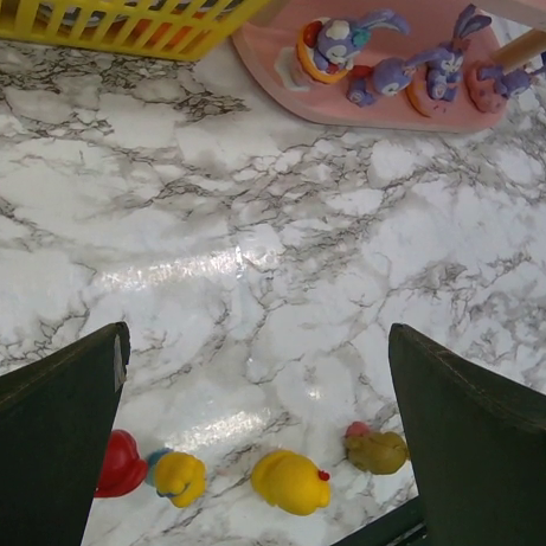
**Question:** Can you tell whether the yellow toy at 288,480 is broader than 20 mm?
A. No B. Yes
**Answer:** B

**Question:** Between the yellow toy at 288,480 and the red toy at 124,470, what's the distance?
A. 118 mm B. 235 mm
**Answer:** A

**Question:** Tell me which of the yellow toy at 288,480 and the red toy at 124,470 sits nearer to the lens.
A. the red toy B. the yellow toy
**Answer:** A

